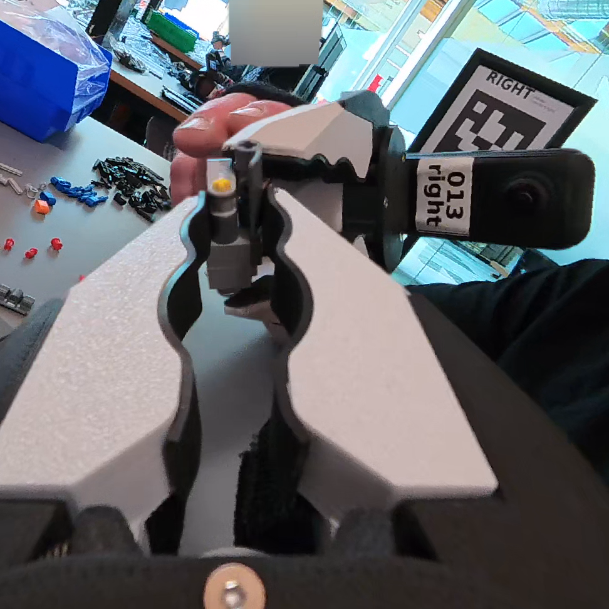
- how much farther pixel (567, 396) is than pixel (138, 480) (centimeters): 34.1
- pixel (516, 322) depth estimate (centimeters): 47.9
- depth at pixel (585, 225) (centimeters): 23.2
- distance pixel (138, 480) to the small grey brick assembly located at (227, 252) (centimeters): 7.7
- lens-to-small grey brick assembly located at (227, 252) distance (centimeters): 13.5
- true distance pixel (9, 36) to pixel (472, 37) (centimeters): 456.4
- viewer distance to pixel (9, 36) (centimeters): 45.4
